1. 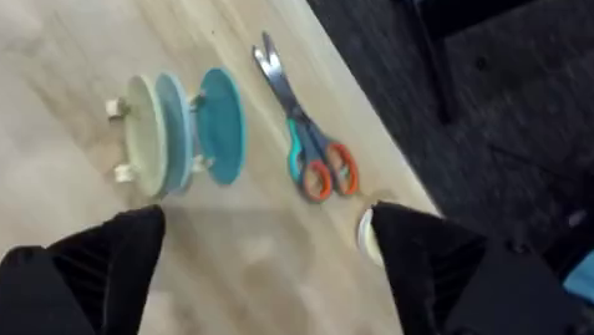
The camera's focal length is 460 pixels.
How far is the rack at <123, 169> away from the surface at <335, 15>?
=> 125.4 centimetres
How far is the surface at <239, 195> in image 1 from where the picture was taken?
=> 52.2 centimetres
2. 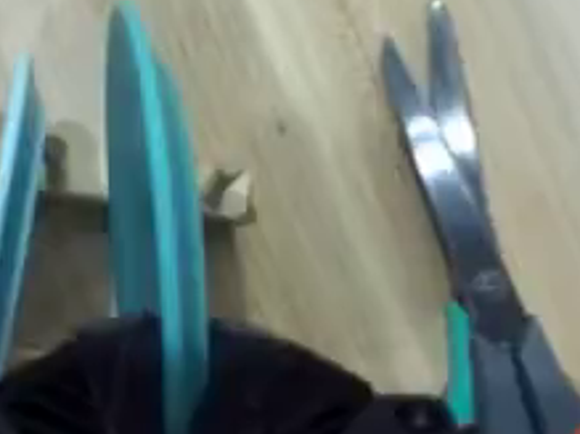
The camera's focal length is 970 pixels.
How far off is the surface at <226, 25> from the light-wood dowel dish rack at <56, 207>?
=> 8.6 centimetres
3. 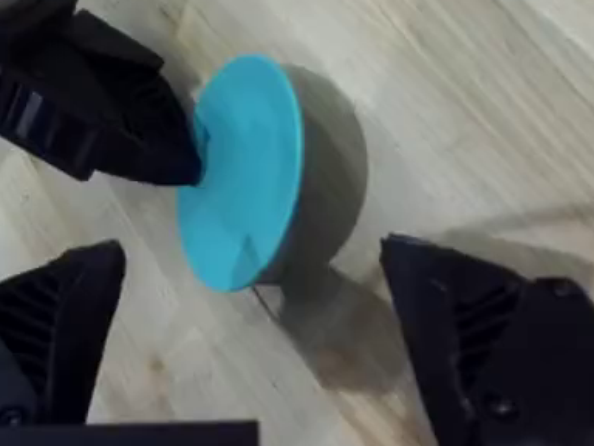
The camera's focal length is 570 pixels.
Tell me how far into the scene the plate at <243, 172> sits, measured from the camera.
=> 27.9 centimetres
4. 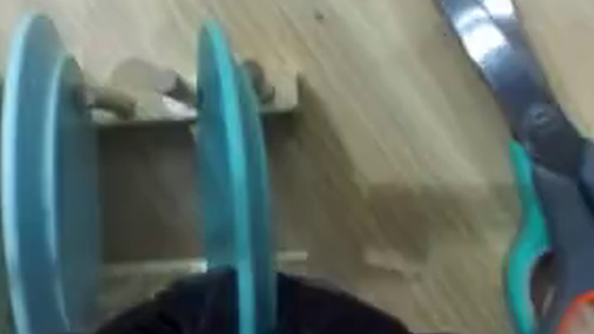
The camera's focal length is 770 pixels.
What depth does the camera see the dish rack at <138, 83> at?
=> 29.1 centimetres
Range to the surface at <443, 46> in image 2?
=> 35.0 centimetres
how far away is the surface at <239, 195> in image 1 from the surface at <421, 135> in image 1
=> 128.7 centimetres
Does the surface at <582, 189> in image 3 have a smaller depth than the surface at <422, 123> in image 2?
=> Yes
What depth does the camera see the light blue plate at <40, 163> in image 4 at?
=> 19.6 centimetres
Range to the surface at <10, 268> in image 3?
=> 39.4 centimetres
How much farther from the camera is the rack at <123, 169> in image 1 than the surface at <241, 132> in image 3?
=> 17.9 centimetres
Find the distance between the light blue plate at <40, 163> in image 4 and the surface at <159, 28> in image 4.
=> 11.4 centimetres
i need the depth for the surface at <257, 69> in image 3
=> 26.9 centimetres
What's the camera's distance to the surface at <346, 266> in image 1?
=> 57.8 centimetres
